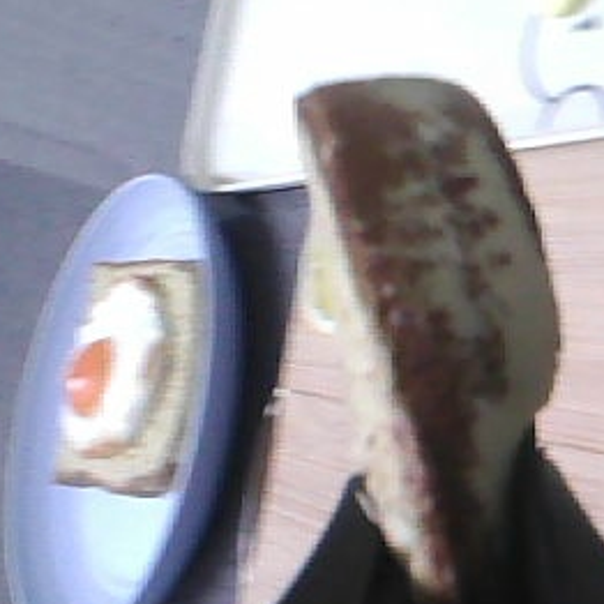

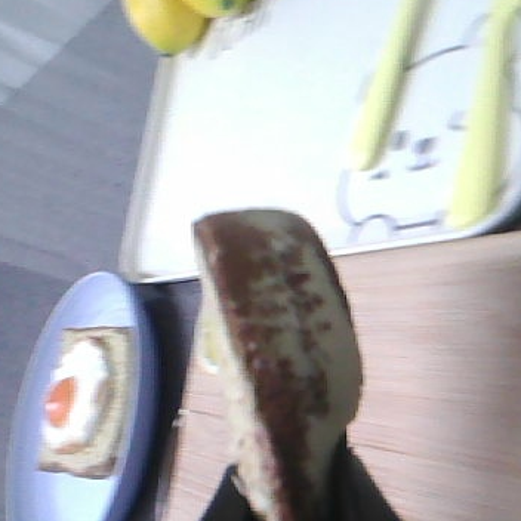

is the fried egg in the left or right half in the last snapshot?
left
